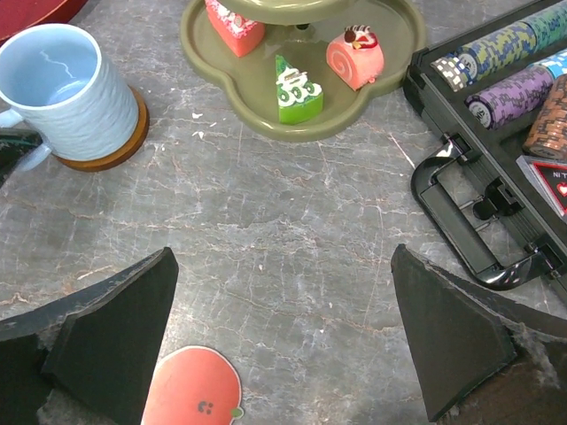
**Question:** Guess how far the spot at (200, 71) is from the lens. In cm, please. Round it. Number only.
**Answer:** 43

**Question:** What's the length of the vector from the spot at (407, 109) to the spot at (53, 339)? In cm, please. Round it. Number only.
**Answer:** 41

**Question:** For this image, determine the depth of the spot at (436, 257). In cm, please. Round it. Number only.
**Answer:** 36

**Question:** The spot at (53, 339) is how far from the camera? In cm, please. Round it. Number only.
**Answer:** 7

**Question:** camera to the spot at (384, 28) distance pls
In cm, please. Round it. Number only.
**Answer:** 45

